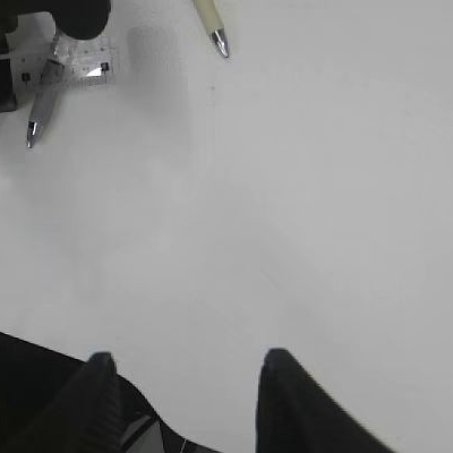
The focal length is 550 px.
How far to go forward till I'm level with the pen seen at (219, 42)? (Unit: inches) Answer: 10.5in forward.
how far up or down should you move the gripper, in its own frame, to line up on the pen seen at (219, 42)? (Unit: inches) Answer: 1.9in up.
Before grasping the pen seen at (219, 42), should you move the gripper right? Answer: Yes.
